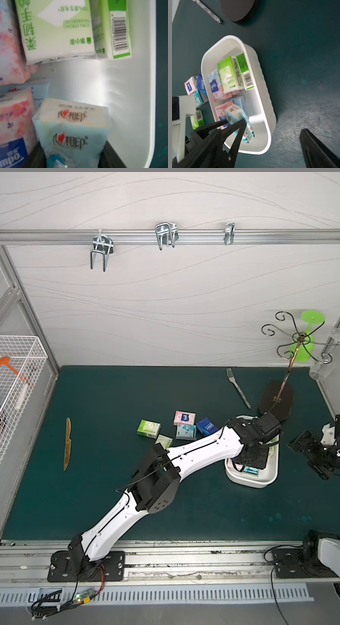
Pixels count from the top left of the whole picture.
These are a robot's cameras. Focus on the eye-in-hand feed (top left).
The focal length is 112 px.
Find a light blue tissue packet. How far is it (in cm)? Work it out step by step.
Position in the image: (71, 135)
Opposite edges: (39, 140), (106, 140)
Size in the image = 106 - 39 = 67 px
Actual size ≈ 4.1 cm
Distance = focal length * actual size / size in the image = 112 * 4.1 / 67 = 6.9 cm
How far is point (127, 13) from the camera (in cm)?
9.0
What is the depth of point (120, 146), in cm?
15.3
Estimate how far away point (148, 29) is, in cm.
8.8
